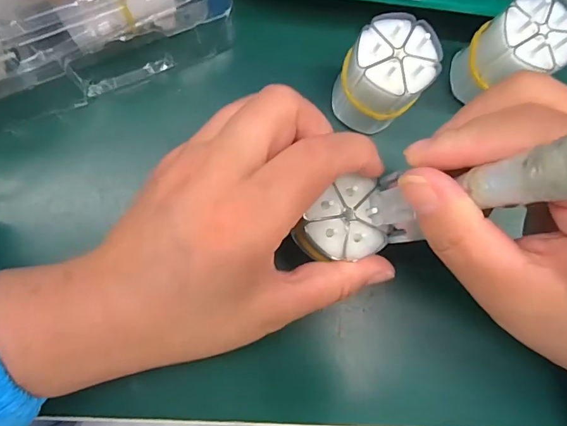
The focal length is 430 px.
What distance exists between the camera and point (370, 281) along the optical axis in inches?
7.41

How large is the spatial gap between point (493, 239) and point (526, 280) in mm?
16

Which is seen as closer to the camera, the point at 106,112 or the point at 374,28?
the point at 374,28

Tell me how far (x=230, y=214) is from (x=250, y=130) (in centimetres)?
3.6

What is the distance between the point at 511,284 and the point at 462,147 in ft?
0.158

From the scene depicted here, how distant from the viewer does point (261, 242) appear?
153 millimetres

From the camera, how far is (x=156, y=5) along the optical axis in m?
0.221

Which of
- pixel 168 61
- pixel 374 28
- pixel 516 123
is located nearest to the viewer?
pixel 516 123

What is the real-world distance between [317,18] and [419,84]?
3.89 inches

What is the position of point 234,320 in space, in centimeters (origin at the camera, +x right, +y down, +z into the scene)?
(-1.8, 4.1, 16.4)

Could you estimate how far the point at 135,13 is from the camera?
21.7cm

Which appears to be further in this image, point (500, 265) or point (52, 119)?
point (52, 119)

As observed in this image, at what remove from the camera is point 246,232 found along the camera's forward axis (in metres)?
0.149

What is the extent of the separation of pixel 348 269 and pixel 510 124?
8.3cm

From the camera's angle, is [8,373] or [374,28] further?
[374,28]

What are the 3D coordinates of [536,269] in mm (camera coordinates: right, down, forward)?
(84, 19, 143)

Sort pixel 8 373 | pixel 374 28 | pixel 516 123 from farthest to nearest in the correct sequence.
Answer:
pixel 374 28
pixel 8 373
pixel 516 123

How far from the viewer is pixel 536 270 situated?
0.143 metres

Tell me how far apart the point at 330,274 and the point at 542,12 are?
0.157 metres

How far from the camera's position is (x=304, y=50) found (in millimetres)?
270

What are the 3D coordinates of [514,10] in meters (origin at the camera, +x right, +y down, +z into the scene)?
(0.108, -0.094, 0.200)

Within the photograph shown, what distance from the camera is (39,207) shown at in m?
0.329

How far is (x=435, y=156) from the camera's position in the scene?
0.156 metres
